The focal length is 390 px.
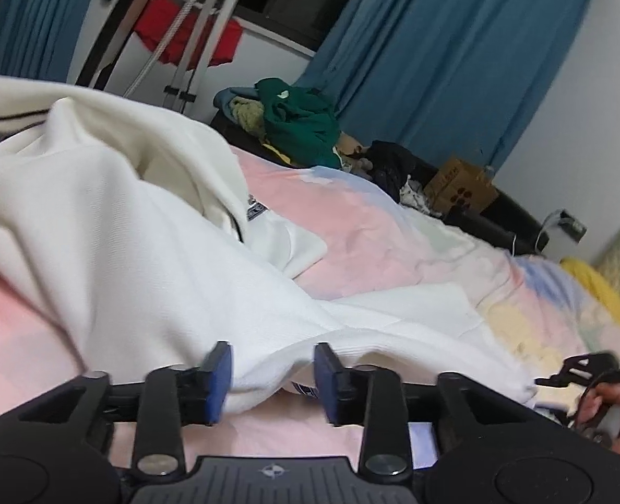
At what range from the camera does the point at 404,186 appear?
1.827m

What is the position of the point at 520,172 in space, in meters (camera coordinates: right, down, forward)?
(1.298, -0.481, 2.108)

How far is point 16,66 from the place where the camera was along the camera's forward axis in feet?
4.307

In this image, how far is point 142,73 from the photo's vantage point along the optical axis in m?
1.106

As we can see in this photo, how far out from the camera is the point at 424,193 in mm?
2128

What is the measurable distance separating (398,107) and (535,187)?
930 millimetres

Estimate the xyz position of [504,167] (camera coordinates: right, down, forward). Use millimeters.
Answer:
(1248, -534, 2231)

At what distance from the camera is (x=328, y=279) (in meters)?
0.529

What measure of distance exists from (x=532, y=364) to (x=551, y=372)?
0.073 meters

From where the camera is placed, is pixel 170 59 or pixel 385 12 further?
pixel 385 12

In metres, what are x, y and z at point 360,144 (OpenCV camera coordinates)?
(0.256, -0.534, 1.888)

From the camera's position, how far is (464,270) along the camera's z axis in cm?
81.6

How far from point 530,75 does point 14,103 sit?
2.537 metres

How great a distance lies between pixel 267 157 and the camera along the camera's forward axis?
4.689 feet

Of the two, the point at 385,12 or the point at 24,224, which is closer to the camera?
the point at 24,224

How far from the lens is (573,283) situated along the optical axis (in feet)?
3.820

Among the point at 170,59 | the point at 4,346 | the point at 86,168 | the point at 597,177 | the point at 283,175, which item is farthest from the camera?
the point at 597,177

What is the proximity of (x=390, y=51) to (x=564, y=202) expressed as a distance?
122.2 cm

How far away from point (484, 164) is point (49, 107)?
2441 mm

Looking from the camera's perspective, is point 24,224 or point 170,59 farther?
point 170,59

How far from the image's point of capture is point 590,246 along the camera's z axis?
5.210ft

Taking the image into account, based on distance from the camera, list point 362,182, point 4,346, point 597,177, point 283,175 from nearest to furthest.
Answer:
1. point 4,346
2. point 283,175
3. point 362,182
4. point 597,177

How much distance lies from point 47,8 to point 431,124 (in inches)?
81.78
